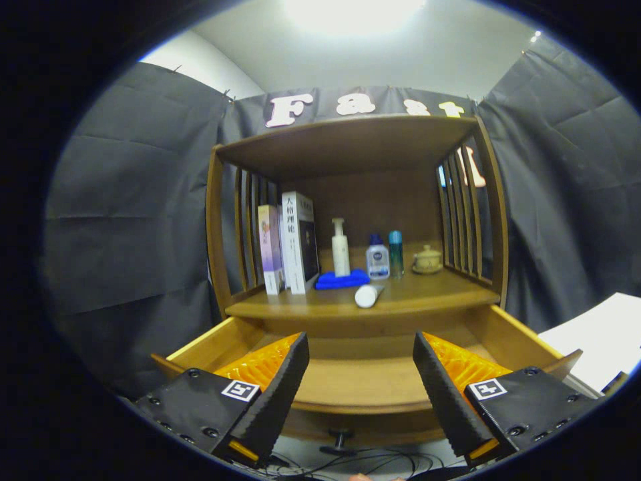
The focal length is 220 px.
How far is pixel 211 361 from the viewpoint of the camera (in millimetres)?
292

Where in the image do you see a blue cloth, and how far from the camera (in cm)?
(340, 280), 53.0 cm

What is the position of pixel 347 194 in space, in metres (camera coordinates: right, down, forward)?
(0.084, -0.170, 0.692)

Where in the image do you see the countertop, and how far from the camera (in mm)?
(412, 294), 400 mm

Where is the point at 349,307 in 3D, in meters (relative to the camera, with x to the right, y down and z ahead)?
(0.049, 0.138, 0.374)

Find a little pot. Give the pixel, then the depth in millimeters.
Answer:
[427, 260], 541 millimeters

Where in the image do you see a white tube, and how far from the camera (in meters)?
(367, 295), 0.355 meters

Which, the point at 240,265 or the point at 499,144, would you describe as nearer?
the point at 240,265

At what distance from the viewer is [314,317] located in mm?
355

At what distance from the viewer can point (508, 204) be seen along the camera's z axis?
0.81 m

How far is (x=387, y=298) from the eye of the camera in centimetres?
39.7

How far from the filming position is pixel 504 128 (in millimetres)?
851

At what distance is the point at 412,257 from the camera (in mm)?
638

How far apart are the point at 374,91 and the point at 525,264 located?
1545mm

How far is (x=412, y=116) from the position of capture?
0.33 m

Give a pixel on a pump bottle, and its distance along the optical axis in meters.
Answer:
(340, 248), 0.589 meters

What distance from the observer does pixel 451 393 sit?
0.06 meters

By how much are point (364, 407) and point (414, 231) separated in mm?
576

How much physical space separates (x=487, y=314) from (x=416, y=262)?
0.984 feet

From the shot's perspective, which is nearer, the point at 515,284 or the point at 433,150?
the point at 433,150

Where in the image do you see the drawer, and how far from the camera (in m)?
(359, 384), 0.280 m

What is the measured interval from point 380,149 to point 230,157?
368 mm

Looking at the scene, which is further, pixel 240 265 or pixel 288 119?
pixel 288 119
